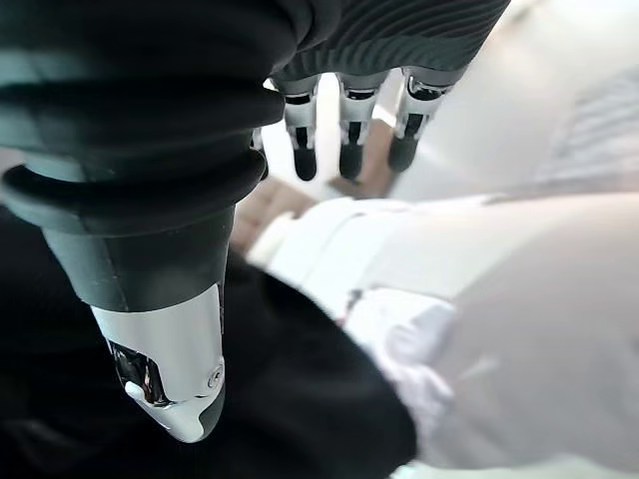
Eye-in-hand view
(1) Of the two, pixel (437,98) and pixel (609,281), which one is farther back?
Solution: pixel (609,281)
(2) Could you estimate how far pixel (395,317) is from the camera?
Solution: about 50.5 cm
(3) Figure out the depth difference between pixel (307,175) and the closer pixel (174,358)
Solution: about 10.8 cm
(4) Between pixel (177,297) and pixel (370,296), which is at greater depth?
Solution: pixel (370,296)
